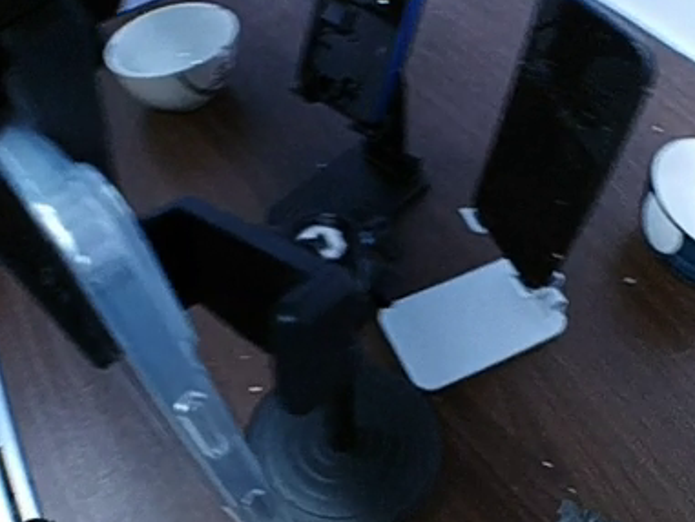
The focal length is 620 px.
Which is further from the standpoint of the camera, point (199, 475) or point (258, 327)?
point (199, 475)

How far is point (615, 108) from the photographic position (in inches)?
9.39

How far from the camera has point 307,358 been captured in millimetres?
147

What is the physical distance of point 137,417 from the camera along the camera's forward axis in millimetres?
362

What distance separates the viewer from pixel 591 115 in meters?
0.252

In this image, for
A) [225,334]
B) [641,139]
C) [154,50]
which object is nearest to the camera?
[225,334]

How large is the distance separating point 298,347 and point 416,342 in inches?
9.79

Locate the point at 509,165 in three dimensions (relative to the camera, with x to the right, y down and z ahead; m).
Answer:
(0.085, -0.049, 0.313)

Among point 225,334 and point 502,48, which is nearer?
point 225,334

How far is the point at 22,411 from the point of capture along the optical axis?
1.186 ft

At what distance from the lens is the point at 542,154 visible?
0.286 meters

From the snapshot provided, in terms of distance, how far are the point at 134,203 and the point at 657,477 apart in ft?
1.385

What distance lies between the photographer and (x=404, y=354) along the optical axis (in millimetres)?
379

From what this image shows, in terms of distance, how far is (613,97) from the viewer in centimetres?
23.7

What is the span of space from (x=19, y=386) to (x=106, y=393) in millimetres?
67

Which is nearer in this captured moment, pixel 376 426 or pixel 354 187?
pixel 376 426

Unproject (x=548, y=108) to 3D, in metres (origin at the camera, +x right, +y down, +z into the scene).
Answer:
(0.095, -0.070, 0.275)

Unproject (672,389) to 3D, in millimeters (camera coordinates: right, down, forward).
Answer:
(211, 84, 359)

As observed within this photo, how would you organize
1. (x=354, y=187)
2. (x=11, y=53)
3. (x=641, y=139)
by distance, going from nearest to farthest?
1. (x=11, y=53)
2. (x=354, y=187)
3. (x=641, y=139)

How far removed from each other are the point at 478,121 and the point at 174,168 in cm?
26.0

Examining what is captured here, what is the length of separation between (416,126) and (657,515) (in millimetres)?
351

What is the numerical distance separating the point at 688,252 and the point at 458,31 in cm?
34.8

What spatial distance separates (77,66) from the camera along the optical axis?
115 millimetres
